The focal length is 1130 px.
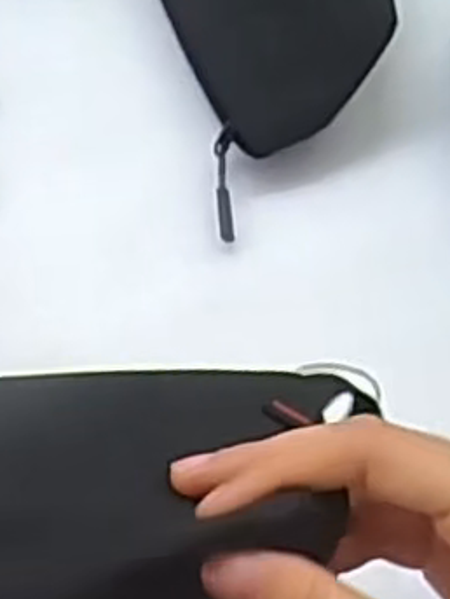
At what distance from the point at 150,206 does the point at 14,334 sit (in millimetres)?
83

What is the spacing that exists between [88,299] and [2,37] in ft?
0.434

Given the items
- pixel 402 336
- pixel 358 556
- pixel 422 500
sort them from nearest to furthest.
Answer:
pixel 422 500 < pixel 358 556 < pixel 402 336

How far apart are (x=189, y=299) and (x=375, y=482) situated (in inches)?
9.33

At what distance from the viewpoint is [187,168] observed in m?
0.512

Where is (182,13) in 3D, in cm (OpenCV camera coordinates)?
(-2.1, -13.1, 53.9)

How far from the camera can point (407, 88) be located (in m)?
0.542

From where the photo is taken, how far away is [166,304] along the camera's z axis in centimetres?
50.0

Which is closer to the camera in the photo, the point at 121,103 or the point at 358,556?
the point at 358,556

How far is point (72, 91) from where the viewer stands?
0.528m

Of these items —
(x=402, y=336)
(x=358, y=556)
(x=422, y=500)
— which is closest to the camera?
(x=422, y=500)

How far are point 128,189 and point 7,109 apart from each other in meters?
0.069

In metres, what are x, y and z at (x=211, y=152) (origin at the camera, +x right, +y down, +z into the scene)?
(-0.006, -0.064, 0.513)

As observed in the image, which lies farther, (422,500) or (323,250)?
(323,250)

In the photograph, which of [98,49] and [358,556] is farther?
[98,49]

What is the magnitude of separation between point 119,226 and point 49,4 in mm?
117

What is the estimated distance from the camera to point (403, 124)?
0.530 m

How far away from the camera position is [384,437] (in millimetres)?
276

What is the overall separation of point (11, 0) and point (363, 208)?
0.191 m

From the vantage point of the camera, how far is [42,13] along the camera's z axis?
54.0cm

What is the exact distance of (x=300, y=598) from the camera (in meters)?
0.269

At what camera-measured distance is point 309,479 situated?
27.5cm

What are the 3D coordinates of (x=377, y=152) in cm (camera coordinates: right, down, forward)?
(6.7, -6.4, 52.4)
